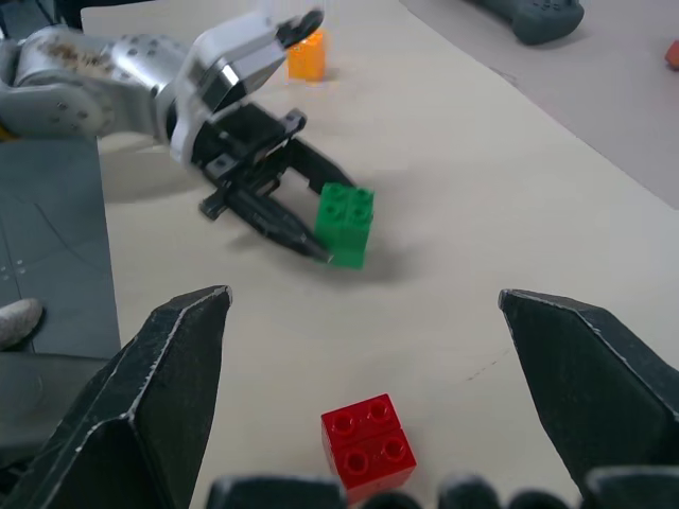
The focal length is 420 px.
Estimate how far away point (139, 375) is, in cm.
6.1
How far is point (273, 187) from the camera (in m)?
0.290
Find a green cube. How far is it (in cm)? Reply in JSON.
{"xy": [345, 211], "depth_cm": 24.0}
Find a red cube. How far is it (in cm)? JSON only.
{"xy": [366, 445], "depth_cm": 17.6}
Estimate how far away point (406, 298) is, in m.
0.252
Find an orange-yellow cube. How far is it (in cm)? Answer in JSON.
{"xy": [305, 57], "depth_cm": 40.8}
